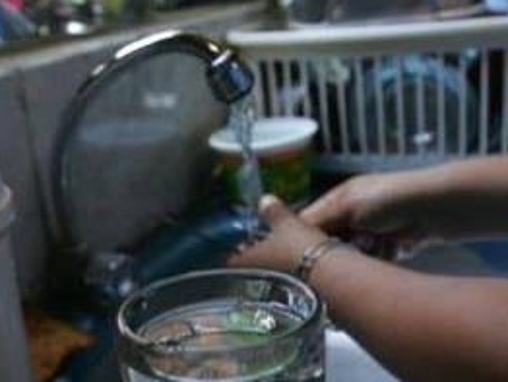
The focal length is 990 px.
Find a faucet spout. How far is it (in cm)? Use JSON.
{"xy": [101, 76], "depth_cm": 83.2}
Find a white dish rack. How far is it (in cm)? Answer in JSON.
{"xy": [425, 84], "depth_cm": 112.5}
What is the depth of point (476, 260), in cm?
116.3
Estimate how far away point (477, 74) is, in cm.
114.2
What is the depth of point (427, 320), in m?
0.60
